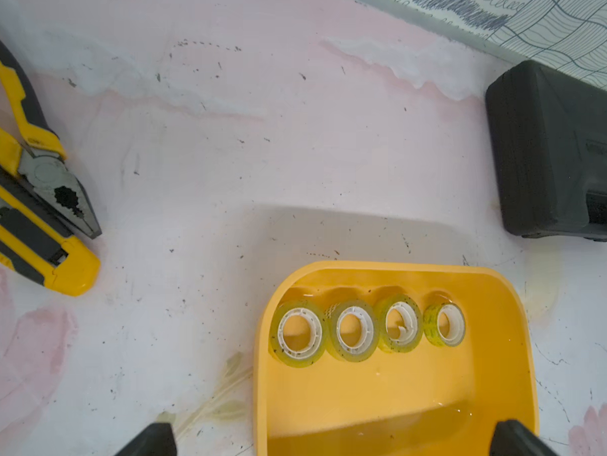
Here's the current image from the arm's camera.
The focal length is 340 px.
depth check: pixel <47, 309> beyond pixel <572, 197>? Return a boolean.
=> false
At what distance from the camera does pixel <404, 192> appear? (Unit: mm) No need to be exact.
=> Pixel <404, 192> sits about 350 mm away.
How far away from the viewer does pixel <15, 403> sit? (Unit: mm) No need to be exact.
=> That's 210 mm.
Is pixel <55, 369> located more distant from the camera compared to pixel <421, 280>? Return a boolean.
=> false
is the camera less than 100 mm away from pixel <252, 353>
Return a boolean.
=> false
